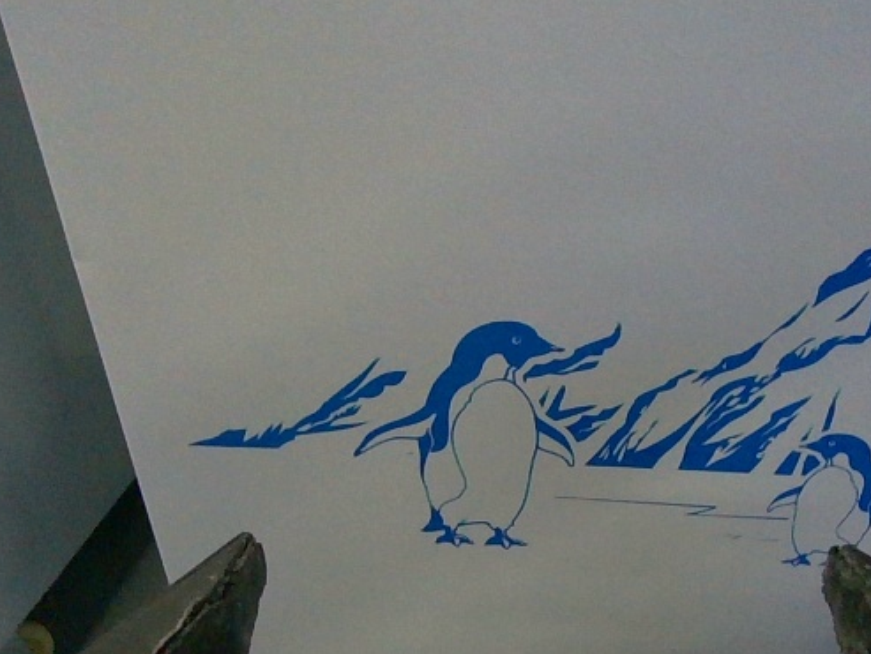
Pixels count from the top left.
Distance from the fingertips to the fridge located at <532, 193>: 20.1cm.
